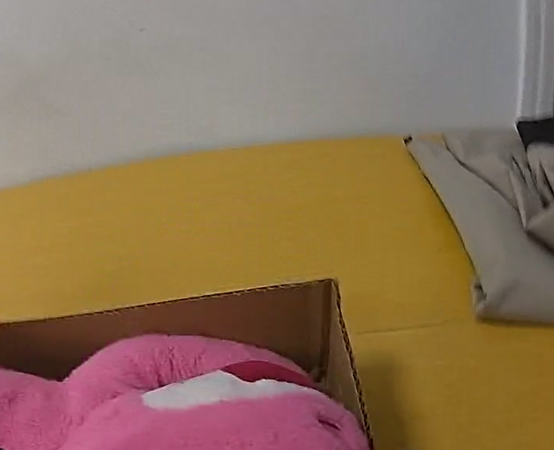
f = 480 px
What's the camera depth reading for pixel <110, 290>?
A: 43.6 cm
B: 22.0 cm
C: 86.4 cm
A
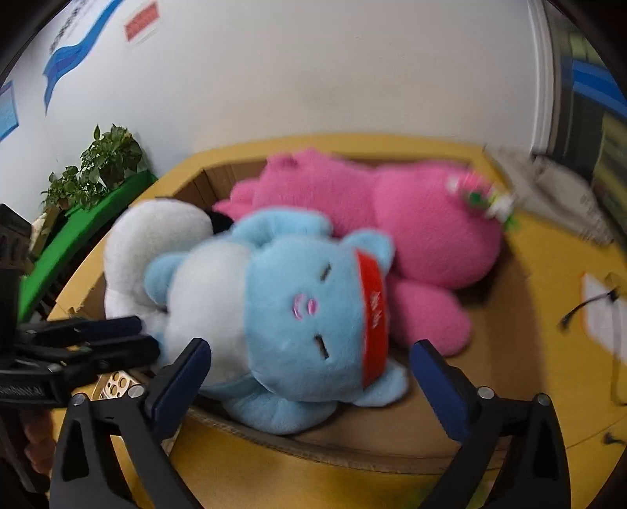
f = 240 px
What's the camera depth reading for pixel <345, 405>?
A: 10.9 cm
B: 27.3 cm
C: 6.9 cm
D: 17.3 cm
D
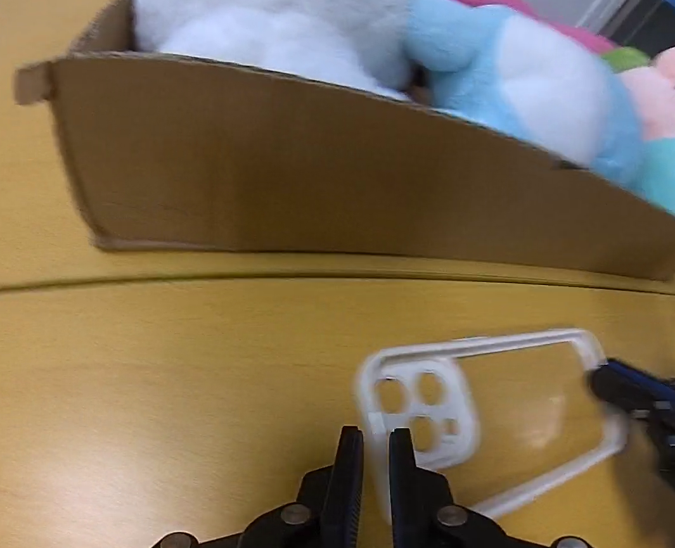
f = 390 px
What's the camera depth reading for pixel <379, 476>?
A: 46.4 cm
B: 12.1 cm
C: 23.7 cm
B
